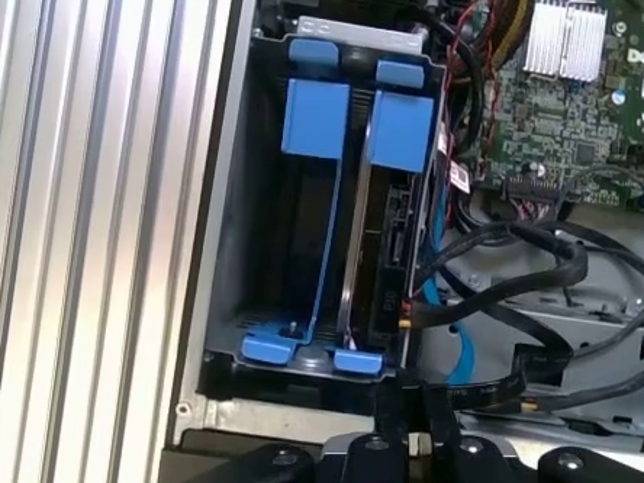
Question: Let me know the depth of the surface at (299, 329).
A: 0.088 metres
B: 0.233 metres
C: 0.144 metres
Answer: B

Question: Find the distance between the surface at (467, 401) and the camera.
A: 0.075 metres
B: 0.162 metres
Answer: B

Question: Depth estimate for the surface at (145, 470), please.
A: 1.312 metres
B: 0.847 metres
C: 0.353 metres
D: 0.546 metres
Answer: C

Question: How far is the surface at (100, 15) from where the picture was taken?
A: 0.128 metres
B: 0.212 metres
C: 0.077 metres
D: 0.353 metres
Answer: D

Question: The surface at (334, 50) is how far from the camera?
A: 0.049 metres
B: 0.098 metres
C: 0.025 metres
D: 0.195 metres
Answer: D

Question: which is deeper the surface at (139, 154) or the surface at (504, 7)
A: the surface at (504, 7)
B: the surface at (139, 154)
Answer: B

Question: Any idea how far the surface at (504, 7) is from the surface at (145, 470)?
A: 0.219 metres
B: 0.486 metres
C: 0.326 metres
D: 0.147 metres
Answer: C

